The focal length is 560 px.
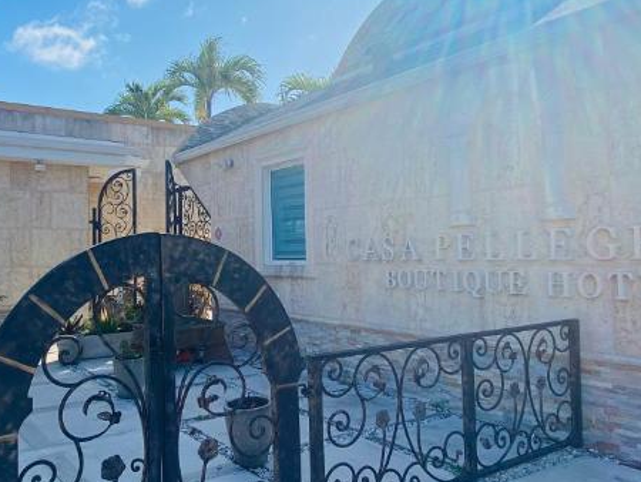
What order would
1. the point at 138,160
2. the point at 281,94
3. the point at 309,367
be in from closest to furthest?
1. the point at 309,367
2. the point at 138,160
3. the point at 281,94

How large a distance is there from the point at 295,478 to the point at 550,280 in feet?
10.6

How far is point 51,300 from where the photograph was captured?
8.15 ft

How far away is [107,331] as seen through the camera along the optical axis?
9.02 metres

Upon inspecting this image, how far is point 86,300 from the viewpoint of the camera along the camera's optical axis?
2.61 meters

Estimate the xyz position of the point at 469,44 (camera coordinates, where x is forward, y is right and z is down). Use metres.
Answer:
(6.58, 1.60, -2.20)

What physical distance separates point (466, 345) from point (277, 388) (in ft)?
5.47

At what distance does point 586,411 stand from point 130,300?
279 inches

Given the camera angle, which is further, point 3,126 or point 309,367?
point 3,126

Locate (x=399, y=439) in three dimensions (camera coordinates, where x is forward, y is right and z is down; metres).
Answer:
(5.48, 0.69, 1.88)

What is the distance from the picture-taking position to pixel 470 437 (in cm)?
435

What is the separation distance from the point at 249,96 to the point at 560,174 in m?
16.2

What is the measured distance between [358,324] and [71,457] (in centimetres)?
384

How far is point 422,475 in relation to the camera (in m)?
4.52

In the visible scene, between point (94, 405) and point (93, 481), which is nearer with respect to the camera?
point (93, 481)

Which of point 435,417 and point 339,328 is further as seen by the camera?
point 339,328

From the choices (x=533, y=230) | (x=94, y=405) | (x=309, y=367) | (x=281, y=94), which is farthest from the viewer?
(x=281, y=94)

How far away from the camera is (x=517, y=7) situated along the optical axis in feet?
29.4

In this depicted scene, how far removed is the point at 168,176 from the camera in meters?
8.46

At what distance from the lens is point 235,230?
9.63 meters

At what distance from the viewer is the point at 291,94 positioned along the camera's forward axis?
20.5 meters

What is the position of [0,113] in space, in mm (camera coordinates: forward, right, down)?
(12784, -7801, -3082)

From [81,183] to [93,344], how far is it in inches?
125
